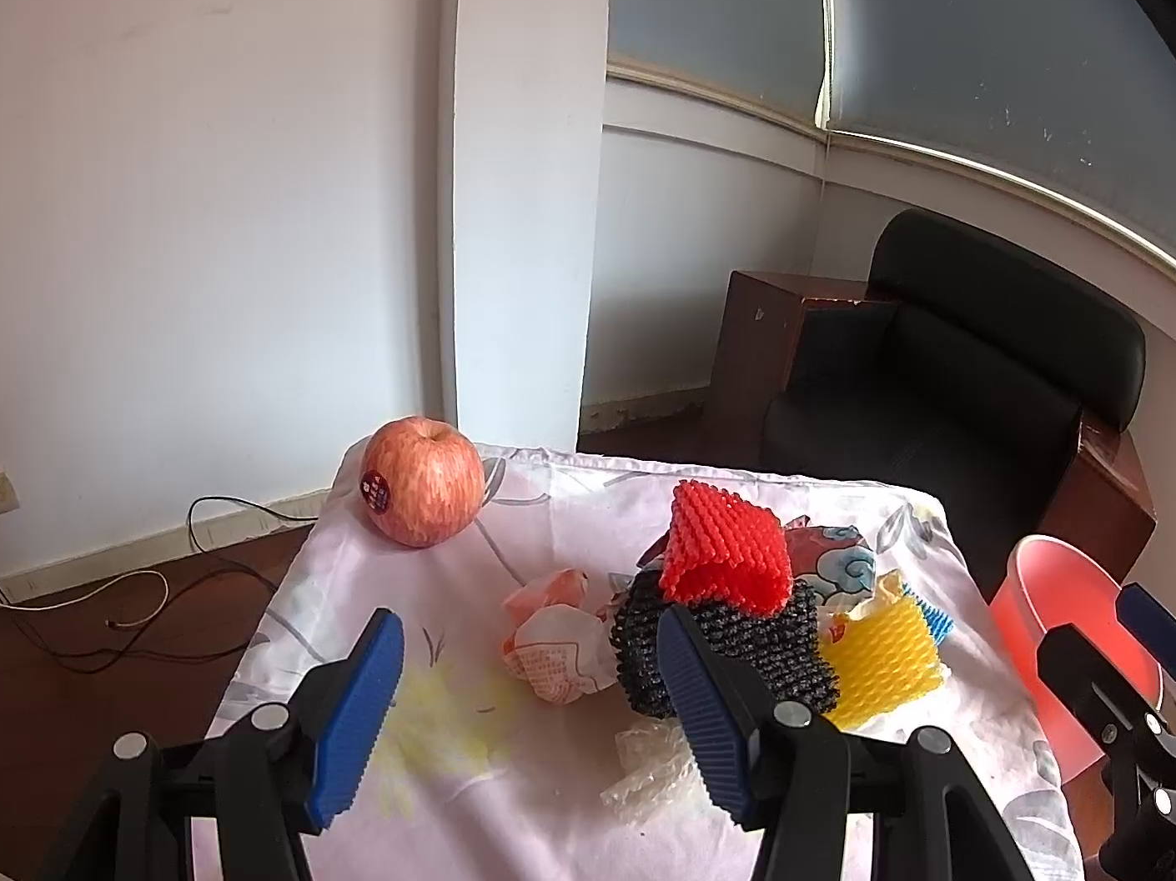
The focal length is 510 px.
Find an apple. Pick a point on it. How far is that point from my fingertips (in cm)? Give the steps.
Where the fingertips would meet: at (532, 619), depth ≈ 13.1 cm
Apple: at (423, 483), depth ≈ 30.1 cm
Forward = object depth - fingertip depth = 30.1 - 13.1 = 17.0 cm
Right of the fingertips ≈ -6.5 cm
Down from the fingertips ≈ -3.7 cm
Distance = sqrt(forward^2 + right^2 + down^2) = sqrt(17.0^2 + (-6.5)^2 + (-3.7)^2) = 18.6 cm
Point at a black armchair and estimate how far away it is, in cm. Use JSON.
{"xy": [961, 347], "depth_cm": 85.8}
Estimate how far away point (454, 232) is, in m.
0.777
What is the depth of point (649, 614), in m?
0.218
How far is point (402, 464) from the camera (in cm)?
30.0
